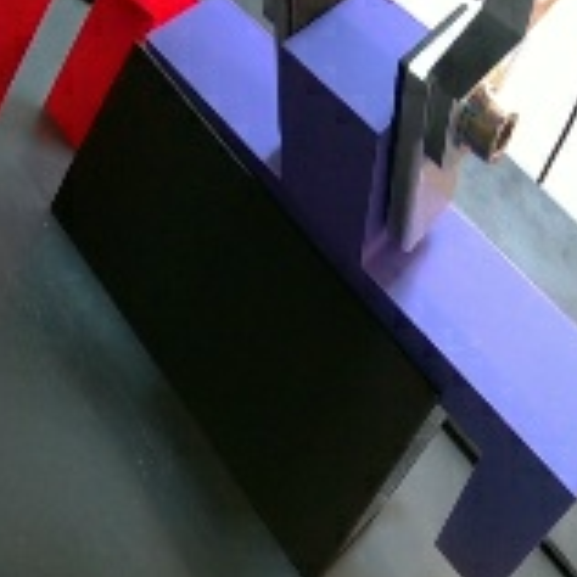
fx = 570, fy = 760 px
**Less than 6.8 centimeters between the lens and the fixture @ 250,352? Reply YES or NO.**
NO

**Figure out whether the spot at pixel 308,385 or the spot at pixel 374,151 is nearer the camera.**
The spot at pixel 374,151

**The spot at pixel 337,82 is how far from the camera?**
12.2 centimeters

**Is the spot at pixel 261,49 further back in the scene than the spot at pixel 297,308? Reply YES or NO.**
YES

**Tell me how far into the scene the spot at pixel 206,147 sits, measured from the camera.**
16.3 centimeters

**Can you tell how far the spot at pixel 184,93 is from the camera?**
17.4 centimeters

